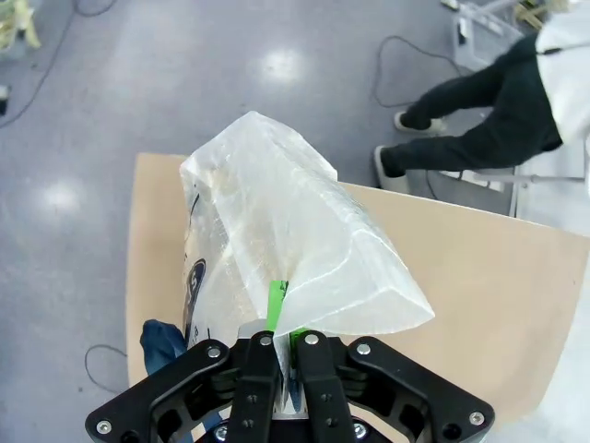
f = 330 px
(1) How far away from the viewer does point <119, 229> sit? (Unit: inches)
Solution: 49.7 in
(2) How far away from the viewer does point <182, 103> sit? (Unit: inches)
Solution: 49.5 in
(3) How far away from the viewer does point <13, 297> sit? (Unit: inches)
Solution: 45.9 in
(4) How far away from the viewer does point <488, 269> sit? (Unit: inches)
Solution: 23.7 in
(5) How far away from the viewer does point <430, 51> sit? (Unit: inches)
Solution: 58.2 in
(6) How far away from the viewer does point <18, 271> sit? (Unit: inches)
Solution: 45.8 in
